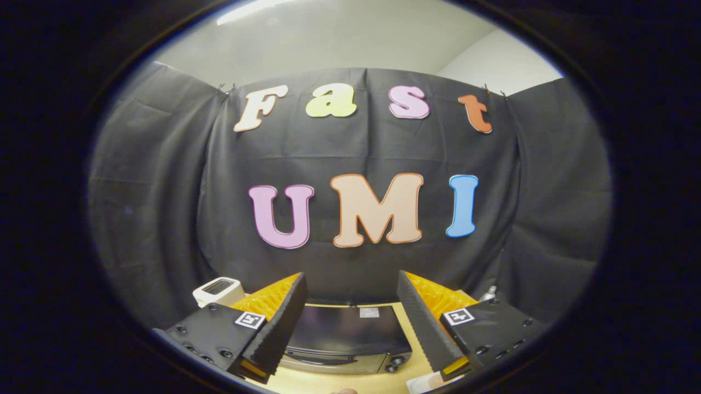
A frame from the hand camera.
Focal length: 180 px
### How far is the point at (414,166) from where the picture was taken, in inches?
Around 26.5in.

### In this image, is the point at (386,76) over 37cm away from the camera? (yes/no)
Yes.

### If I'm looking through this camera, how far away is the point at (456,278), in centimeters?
Around 69.9cm.

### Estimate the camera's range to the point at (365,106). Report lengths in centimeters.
Around 66.6cm.

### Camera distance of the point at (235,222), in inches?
Around 27.2in.

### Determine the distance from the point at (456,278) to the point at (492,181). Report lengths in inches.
Around 22.2in.

